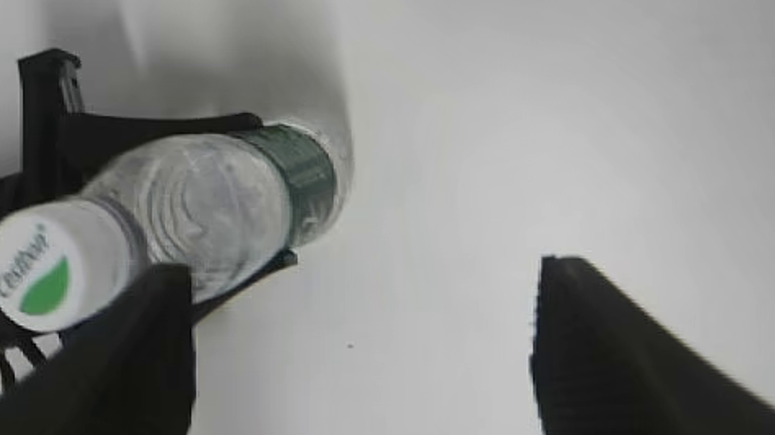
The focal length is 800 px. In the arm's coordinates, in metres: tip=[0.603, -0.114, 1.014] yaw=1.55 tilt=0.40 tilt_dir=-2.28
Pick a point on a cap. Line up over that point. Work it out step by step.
Cap: pixel (59, 259)
Going straight down, the gripper lands at: (526, 120)
Offset right in the image ≈ -0.096 m
Offset up in the image ≈ -0.015 m
Image right, in the arm's axes = (cos(yaw), sin(yaw)) = (cos(1.55), sin(1.55)) = (0.021, 1.000)
Image up, in the arm's axes = (-sin(yaw), cos(yaw)) = (-1.000, 0.021)
Move = offset right × image right + offset up × image up = -0.096 × (0.021, 1.000) + (-0.015) × (-1.000, 0.021) = (0.013, -0.096) m
Target = tip + move = (0.603, -0.114) + (0.013, -0.096) = (0.616, -0.210) m
Length of the move = √(0.013² + (-0.096)²) = 0.097 m
Already lined up (within 0.02 m)? 0.097 ≥ 0.02, so no
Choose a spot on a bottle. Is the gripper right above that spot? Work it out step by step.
Bottle: pixel (215, 205)
Going straight down, the gripper lands at: (526, 120)
Offset right in the image ≈ -0.088 m
Offset up in the image ≈ -0.017 m
Image right, in the arm's axes = (cos(yaw), sin(yaw)) = (cos(1.55), sin(1.55)) = (0.021, 1.000)
Image up, in the arm's axes = (-sin(yaw), cos(yaw)) = (-1.000, 0.021)
Move = offset right × image right + offset up × image up = -0.088 × (0.021, 1.000) + (-0.017) × (-1.000, 0.021) = (0.015, -0.088) m
Target = tip + move = (0.603, -0.114) + (0.015, -0.088) = (0.618, -0.202) m
Length of the move = √(0.015² + (-0.088)²) = 0.089 m
Lined up (within 0.02 m)? 0.089 ≥ 0.02, so no
